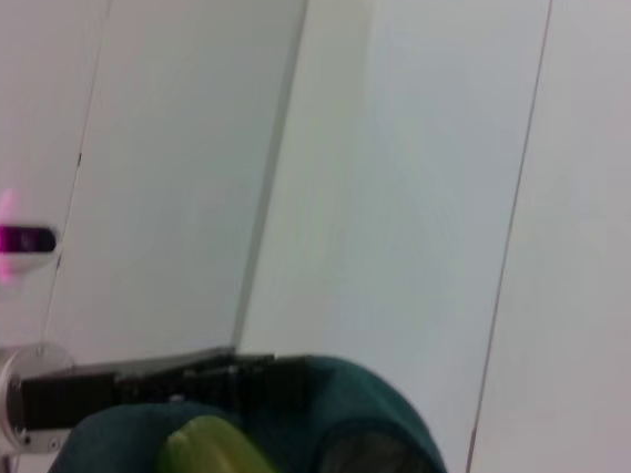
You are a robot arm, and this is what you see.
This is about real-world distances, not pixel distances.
From the spot at 462,308 to the spot at 372,14 it is 510 mm.
A straight line from the spot at 369,85 to the spot at 211,324 would be 646 mm long.
As far as I can tell, the spot at 335,14 is 1137 mm from the camera.
The z-distance from the camera to the spot at 369,85 is 959 mm.
Out of the spot at 436,71 and the spot at 372,14, closest to the camera is the spot at 436,71.
Comparing the spot at 498,368 and the spot at 211,324, the more distant object is the spot at 211,324.
In this image, the depth of the spot at 462,308 is roughly 684 mm.
